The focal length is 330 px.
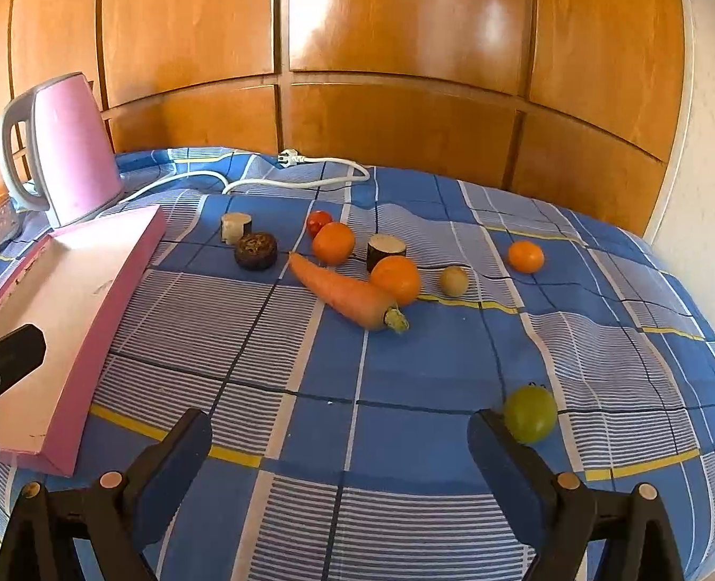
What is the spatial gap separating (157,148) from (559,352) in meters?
0.682

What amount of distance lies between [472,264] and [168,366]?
0.277 metres

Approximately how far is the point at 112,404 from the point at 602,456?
31.0 cm

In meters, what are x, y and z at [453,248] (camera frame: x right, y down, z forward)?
(0.099, -0.044, 0.326)

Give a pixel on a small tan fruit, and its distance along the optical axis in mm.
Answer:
[454, 281], 258 mm

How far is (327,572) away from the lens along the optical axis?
10.1 cm

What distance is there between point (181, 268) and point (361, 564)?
0.274 meters

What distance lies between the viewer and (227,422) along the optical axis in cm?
15.7

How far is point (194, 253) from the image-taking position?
0.962ft

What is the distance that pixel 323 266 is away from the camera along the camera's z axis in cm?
29.0

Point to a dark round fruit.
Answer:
(254, 249)

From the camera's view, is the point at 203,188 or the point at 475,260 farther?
the point at 203,188

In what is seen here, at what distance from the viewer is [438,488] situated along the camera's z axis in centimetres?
13.6

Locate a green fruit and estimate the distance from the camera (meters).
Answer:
[532, 413], 0.150 meters

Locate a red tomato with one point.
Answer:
(318, 221)

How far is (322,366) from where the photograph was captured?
198mm

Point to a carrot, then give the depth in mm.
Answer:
(343, 292), 229 mm

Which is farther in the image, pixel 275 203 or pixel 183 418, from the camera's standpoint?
pixel 275 203

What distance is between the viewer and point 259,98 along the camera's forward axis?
450 mm

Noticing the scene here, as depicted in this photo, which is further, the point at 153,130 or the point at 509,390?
the point at 153,130

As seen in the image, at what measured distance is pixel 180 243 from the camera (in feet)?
1.006

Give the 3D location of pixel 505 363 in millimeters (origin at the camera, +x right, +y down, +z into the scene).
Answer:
(103, 49, 207)
